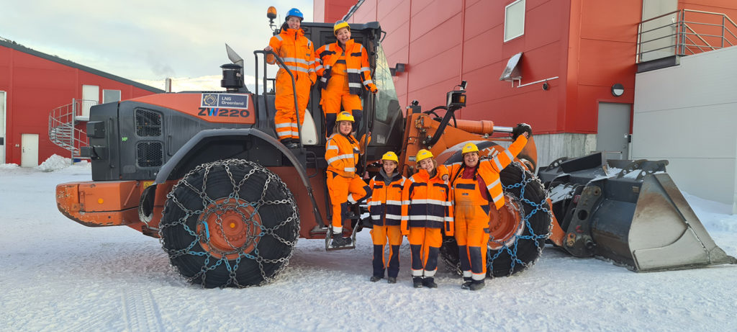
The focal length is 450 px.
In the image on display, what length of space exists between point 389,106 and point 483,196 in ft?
4.89

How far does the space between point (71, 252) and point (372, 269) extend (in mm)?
3795

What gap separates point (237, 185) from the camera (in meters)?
4.02

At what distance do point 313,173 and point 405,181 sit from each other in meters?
0.97

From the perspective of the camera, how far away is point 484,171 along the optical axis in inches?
167

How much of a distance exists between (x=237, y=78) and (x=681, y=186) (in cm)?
969

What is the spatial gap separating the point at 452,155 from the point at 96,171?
3677 mm

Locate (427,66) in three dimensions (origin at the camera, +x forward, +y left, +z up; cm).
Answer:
(1789, -234, 395)

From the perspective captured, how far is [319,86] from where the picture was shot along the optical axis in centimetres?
470

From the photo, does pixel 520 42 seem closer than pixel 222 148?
No

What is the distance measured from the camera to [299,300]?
370 centimetres

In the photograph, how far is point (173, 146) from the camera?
460cm

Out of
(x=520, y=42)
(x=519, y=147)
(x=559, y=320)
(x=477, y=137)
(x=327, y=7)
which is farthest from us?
(x=327, y=7)

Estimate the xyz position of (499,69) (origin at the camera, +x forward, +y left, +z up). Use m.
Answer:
(13.31, -3.87, 2.86)

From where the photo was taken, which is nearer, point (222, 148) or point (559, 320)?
point (559, 320)

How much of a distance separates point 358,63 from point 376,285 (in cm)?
220

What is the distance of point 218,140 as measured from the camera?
438 centimetres

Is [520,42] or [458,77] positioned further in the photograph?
[458,77]

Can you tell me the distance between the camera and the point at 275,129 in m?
4.50

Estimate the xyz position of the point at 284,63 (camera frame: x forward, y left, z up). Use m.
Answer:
(4.36, 0.81, 1.00)

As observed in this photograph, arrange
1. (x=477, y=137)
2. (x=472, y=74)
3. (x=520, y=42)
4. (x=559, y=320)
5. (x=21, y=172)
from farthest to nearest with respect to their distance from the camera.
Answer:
(x=21, y=172) → (x=472, y=74) → (x=520, y=42) → (x=477, y=137) → (x=559, y=320)

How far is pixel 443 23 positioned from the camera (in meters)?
16.5

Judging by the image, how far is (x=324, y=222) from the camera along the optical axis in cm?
448
